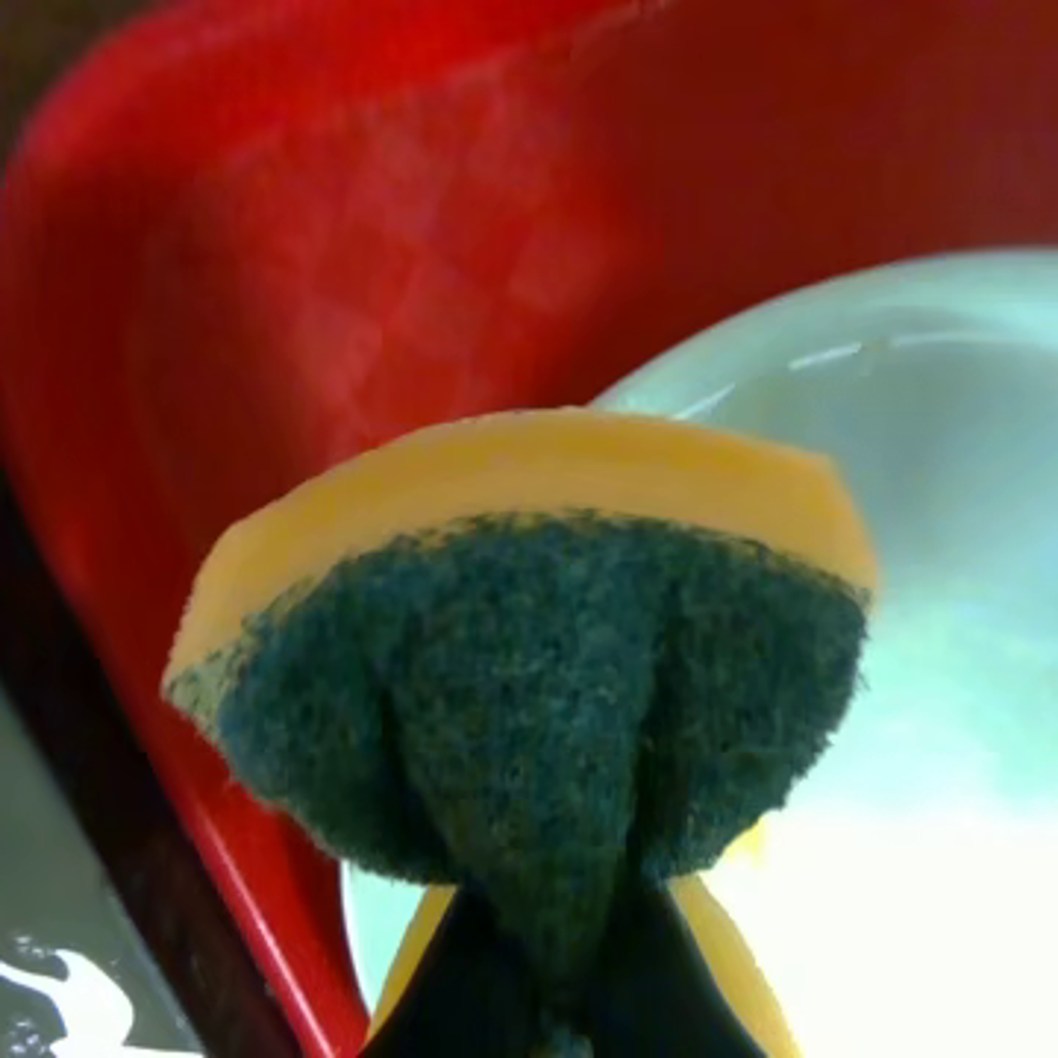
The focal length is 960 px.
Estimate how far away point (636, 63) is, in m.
0.14
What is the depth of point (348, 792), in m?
0.07
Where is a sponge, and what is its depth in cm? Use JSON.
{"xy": [515, 665], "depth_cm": 6.6}
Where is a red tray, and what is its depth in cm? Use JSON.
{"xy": [371, 216], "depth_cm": 14.0}
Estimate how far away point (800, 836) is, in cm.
16.6
